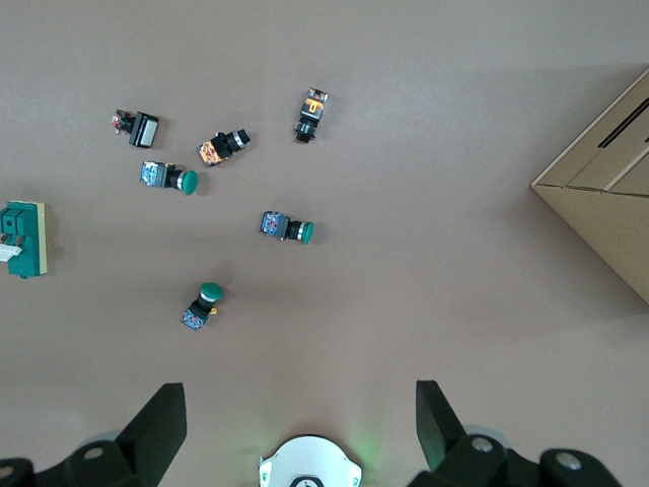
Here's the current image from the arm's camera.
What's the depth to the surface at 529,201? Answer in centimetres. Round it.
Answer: Roughly 62 centimetres.
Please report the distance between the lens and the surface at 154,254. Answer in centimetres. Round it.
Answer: It's roughly 65 centimetres from the lens.
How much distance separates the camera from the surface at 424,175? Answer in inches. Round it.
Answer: I'd estimate 24 inches.
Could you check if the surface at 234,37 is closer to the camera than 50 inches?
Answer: Yes.
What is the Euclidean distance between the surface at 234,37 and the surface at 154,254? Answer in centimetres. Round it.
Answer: About 36 centimetres.
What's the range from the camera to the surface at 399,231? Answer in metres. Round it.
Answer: It's about 0.63 metres away.
